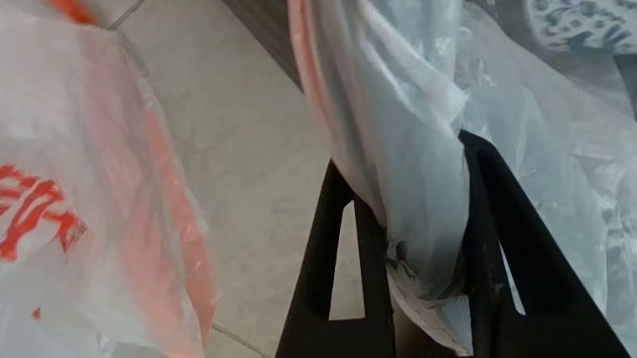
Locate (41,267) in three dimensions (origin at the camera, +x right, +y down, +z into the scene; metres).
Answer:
(-0.103, 0.033, 0.215)

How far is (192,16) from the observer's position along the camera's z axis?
344 millimetres

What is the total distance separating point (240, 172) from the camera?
388 millimetres

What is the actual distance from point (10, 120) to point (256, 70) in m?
0.21

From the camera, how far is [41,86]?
0.16 m

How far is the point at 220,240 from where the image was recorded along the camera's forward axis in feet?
1.32

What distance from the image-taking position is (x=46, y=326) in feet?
0.79

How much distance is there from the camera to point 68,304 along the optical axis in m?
0.24

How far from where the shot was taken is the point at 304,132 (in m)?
0.40

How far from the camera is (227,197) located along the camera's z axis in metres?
0.39

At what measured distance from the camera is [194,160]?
0.37 m

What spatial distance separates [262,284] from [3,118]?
29.2cm

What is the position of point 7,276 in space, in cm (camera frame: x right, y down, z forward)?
(-11.2, 3.5, 20.9)

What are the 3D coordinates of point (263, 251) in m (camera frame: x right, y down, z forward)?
(-0.041, 0.056, 0.422)

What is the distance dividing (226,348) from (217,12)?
259mm
